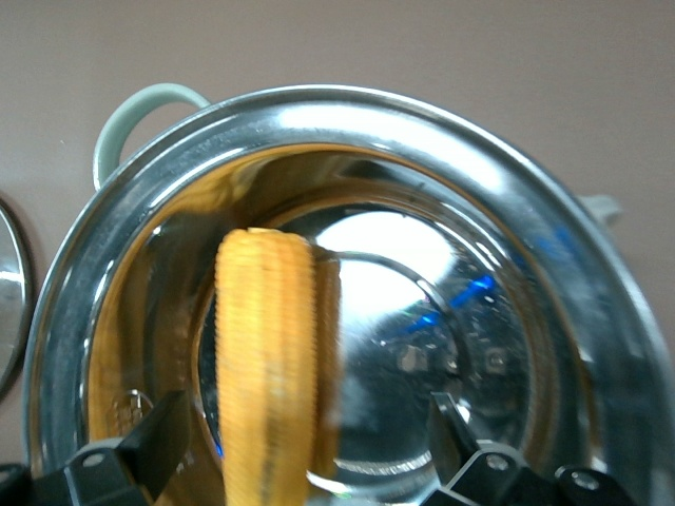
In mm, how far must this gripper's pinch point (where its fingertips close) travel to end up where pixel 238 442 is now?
47

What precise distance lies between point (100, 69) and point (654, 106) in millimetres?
421

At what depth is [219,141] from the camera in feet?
0.530

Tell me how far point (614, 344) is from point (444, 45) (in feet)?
0.736

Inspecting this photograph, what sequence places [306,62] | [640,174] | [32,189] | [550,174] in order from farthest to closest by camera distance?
[32,189], [306,62], [640,174], [550,174]

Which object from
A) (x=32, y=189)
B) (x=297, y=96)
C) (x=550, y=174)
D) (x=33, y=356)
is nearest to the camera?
(x=550, y=174)

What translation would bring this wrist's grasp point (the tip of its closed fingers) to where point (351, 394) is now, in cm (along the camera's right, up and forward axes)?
(1.8, -2.2, 7.5)

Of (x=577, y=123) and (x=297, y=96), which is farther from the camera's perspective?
(x=577, y=123)

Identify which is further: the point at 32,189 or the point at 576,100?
the point at 32,189

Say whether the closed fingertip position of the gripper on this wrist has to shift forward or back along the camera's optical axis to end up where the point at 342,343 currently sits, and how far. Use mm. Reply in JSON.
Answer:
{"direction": "forward", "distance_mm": 77}

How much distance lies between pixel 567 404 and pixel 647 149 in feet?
0.562

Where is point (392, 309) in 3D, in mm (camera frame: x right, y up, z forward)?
(30, -31, 235)

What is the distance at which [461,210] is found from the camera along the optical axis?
0.539 feet

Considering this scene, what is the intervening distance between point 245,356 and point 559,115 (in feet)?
0.744

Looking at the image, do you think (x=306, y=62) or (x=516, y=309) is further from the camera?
(x=306, y=62)

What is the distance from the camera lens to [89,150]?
14.03 inches

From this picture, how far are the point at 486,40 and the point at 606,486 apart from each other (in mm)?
257

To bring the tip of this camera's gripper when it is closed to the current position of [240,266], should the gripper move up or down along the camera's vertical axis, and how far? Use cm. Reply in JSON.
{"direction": "up", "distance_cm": 5.5}

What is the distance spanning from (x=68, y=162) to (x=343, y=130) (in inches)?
12.93

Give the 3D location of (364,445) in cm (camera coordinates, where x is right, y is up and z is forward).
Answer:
(1.4, -11.1, 23.6)

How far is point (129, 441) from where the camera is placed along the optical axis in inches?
4.54

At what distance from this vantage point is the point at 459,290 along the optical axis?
218 millimetres

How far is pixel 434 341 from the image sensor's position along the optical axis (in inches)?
8.95

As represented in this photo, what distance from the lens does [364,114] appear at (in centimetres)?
14.2

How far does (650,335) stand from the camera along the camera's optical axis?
4.33 inches

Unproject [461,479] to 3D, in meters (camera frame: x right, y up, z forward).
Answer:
(0.030, -0.055, 0.099)

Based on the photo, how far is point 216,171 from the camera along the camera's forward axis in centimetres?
16.9
